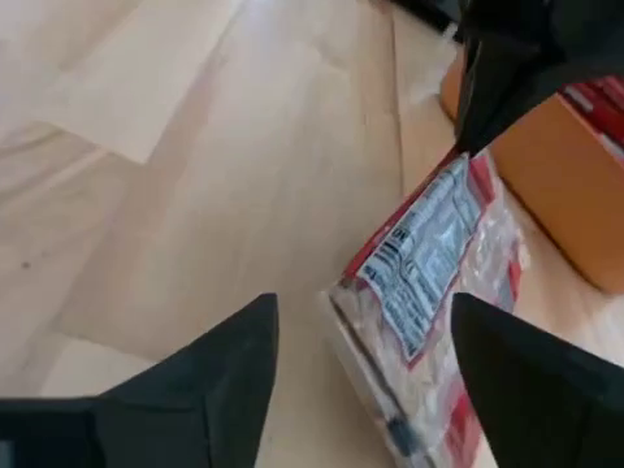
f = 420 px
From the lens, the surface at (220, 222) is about 0.18 m away.
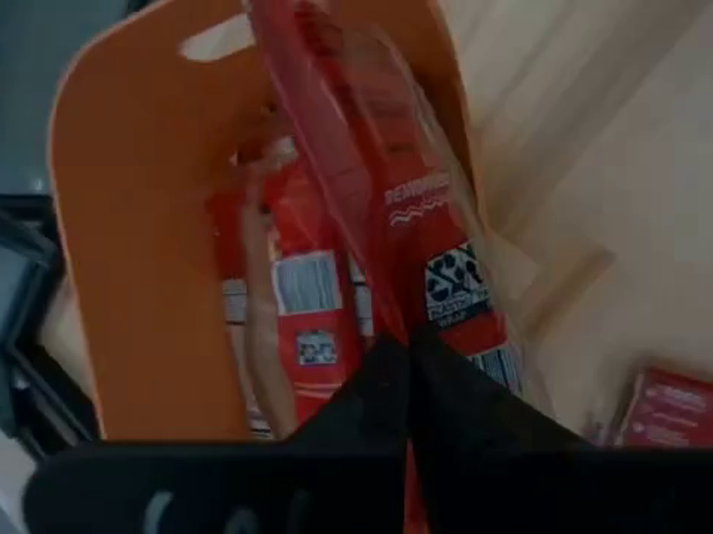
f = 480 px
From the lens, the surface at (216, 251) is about 0.27 m away.
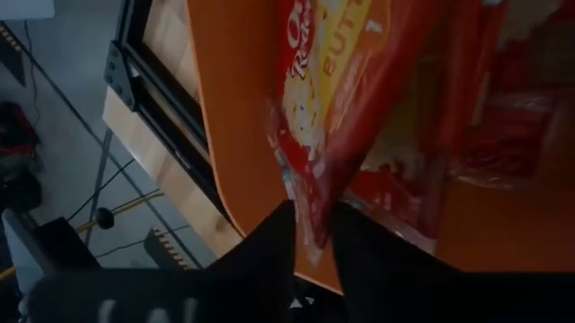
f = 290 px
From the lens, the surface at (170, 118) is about 0.34 m away.
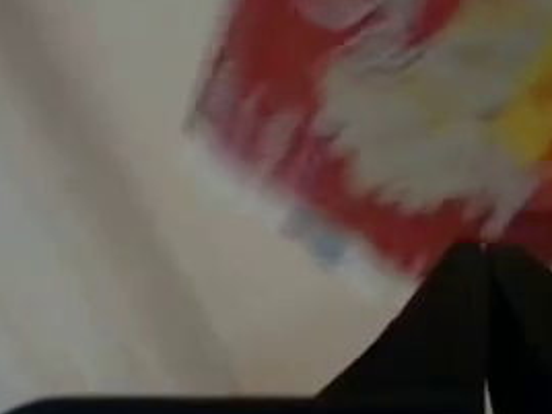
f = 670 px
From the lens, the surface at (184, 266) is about 0.20 m away.
